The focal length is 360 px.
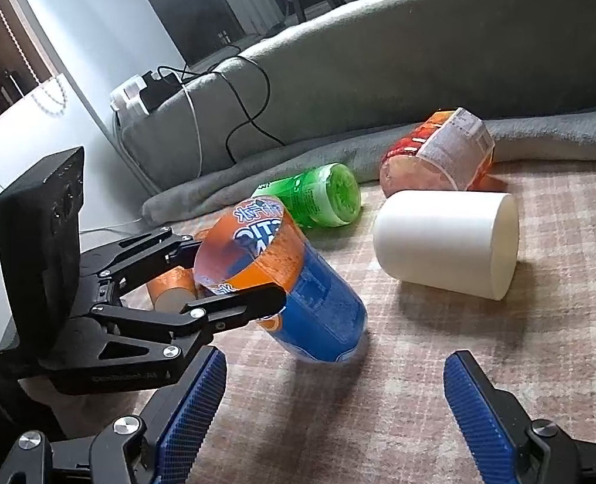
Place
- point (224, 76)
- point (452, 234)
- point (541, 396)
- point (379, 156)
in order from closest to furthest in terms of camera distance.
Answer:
point (541, 396) → point (452, 234) → point (379, 156) → point (224, 76)

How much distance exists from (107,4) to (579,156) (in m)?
0.94

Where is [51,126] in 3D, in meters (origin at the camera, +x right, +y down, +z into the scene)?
(-0.490, -0.230, 0.565)

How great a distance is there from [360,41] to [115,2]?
68.9 centimetres

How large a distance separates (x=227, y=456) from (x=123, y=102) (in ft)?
1.91

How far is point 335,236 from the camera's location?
0.38 m

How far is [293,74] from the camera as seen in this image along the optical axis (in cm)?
42.4

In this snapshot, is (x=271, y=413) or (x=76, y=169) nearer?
(x=76, y=169)

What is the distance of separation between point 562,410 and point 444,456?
0.247 feet

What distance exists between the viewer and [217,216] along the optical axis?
1.872 feet

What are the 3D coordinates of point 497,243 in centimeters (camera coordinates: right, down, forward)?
(12.1, 0.0, 19.8)

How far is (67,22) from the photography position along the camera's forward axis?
0.56 meters

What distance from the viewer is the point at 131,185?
0.72 m

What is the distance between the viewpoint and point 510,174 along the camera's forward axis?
0.32m

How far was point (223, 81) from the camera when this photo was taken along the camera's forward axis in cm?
46.8

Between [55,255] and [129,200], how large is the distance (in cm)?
62.5

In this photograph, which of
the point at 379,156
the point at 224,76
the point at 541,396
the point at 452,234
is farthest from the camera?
the point at 224,76

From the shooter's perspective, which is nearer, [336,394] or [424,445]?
[424,445]

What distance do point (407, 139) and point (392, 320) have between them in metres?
0.15

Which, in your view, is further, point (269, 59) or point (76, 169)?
point (269, 59)

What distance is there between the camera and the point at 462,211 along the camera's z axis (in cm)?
21.2

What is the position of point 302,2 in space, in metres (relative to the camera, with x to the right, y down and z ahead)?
(-0.001, -0.351, 0.446)

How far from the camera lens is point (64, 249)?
0.16 meters
